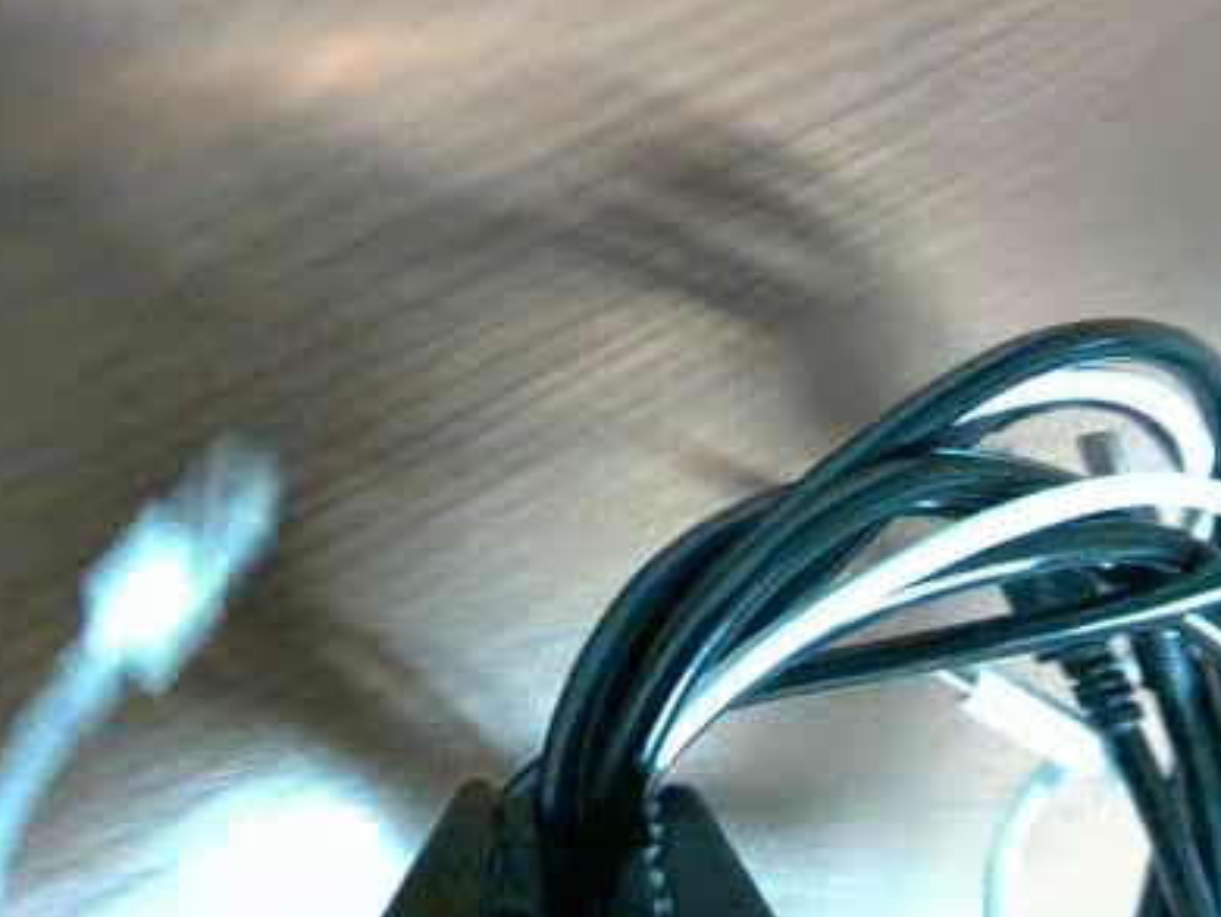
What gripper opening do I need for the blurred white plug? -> 0.6 inches.
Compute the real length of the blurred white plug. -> 1.4 inches.
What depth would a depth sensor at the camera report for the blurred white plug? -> 5.4 inches.
